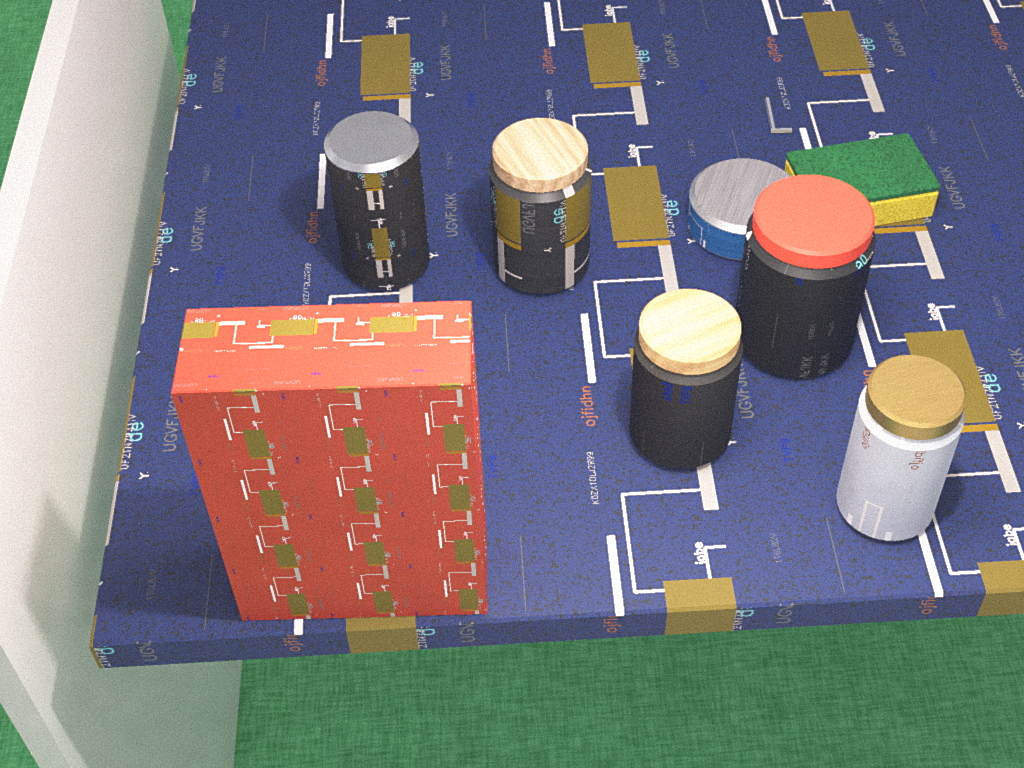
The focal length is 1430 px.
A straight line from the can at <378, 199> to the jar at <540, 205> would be 0.113 meters long.
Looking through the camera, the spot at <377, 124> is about 1.001 meters away.
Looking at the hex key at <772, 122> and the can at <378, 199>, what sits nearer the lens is the can.
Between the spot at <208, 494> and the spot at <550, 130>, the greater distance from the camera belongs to the spot at <550, 130>.
